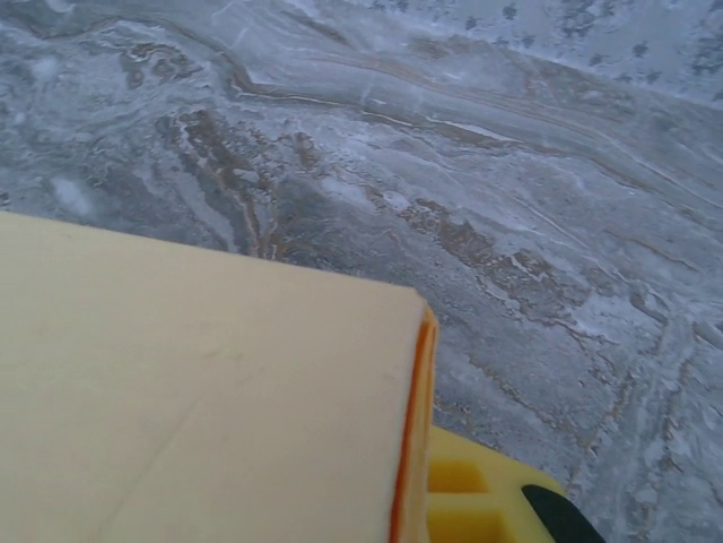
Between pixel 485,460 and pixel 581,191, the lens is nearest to pixel 485,460.
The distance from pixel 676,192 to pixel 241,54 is 0.333 m.
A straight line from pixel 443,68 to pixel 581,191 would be 0.144 m long.
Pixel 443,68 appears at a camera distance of 0.348 m.
